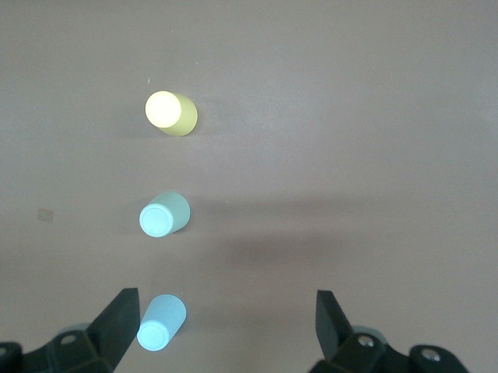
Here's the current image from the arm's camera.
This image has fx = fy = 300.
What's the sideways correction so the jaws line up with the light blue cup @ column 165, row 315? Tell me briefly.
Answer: Estimate: 0.139 m left.
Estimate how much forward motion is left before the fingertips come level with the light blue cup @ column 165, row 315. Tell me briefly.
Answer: Looks like 0.352 m.
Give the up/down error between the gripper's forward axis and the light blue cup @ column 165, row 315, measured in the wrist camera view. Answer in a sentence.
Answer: You need 0.211 m down.
